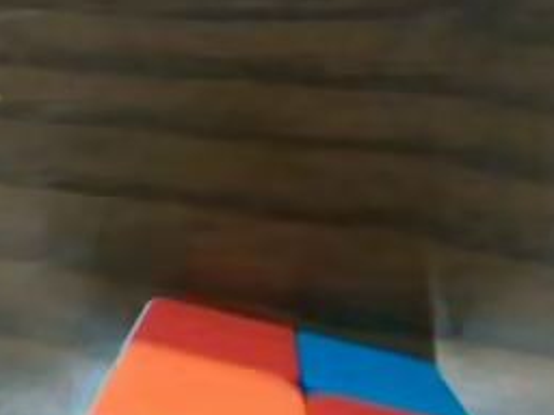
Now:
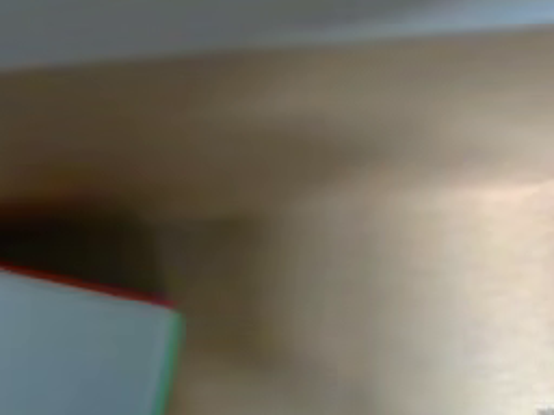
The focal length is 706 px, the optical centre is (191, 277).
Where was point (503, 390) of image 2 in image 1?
out of view
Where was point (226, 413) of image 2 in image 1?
out of view
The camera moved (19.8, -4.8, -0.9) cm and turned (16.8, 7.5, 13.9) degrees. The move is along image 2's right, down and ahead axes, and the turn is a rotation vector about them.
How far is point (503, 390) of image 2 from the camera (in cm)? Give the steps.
Same point in image 1: out of view, so can't triangulate
Estimated depth ≈ 13.6 cm
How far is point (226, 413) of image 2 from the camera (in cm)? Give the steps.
Same point in image 1: out of view, so can't triangulate
Estimated depth ≈ 13.4 cm
